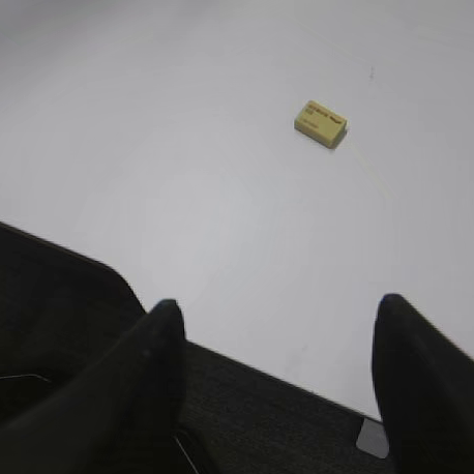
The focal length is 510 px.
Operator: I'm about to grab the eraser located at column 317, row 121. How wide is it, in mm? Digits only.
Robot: 24
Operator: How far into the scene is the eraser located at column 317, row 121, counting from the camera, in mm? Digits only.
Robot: 360
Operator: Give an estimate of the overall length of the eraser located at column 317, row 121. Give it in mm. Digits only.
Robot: 34
